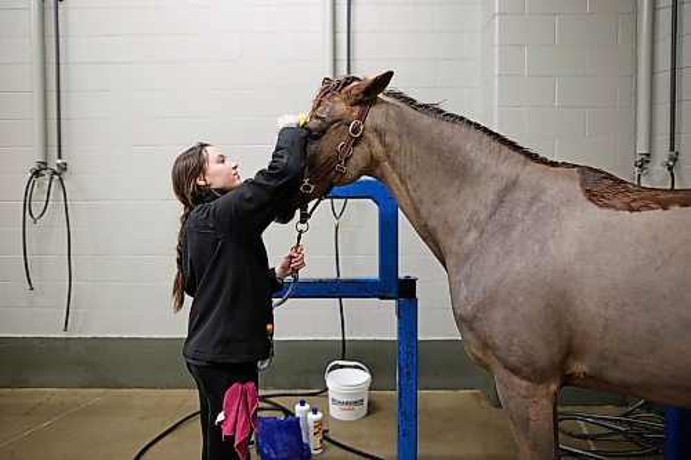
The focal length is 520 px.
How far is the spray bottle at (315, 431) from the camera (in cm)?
252.1
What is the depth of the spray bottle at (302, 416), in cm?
252.5
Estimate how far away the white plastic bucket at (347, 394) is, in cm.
292.2
